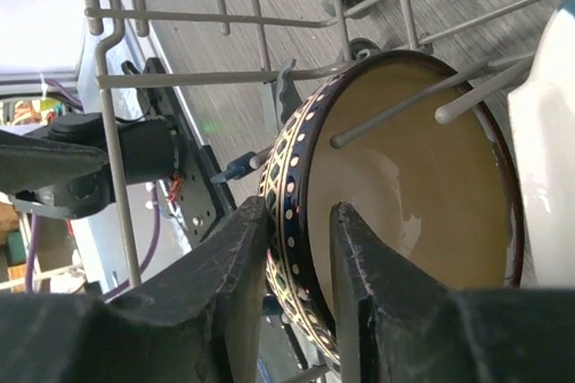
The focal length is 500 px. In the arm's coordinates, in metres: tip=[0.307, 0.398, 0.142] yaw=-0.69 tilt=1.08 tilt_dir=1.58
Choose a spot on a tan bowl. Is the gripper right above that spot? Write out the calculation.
Tan bowl: at (422, 174)
Going straight down, the gripper lands at: (394, 187)
Error right in the image ≈ 0.002 m
Error up in the image ≈ 0.003 m
Image right, in the arm's axes = (cos(yaw), sin(yaw)) = (cos(-0.69), sin(-0.69)) = (0.771, -0.637)
Image up, in the arm's axes = (-sin(yaw), cos(yaw)) = (0.637, 0.771)
Move = error right · image right + error up · image up = 0.002 · (0.771, -0.637) + 0.003 · (0.637, 0.771) = (0.003, 0.001) m
Goal = tip + move = (0.307, 0.398) + (0.003, 0.001) = (0.310, 0.399) m
Distance to move = √(0.003² + 0.001²) = 0.003 m
Lined up (within 0.02 m)? 0.003 < 0.02, so yes
